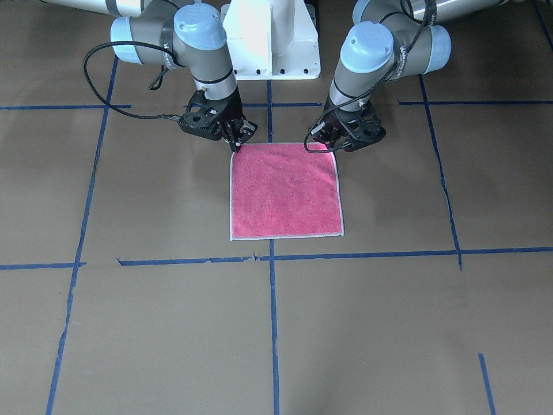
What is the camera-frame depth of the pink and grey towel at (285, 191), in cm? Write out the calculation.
Real span ~ 24.8 cm
Edge pixels: (230, 191), (340, 191)
Span in pixels = 340 - 230 = 110 px
Focal length ~ 400 px
Distance = focal length * real span / span in pixels = 400 * 24.8 / 110 = 90.2 cm
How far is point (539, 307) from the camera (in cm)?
81.3
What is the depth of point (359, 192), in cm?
90.9
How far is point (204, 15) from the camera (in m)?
0.63
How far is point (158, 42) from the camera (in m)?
0.66
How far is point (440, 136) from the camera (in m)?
0.98
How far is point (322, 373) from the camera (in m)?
0.75
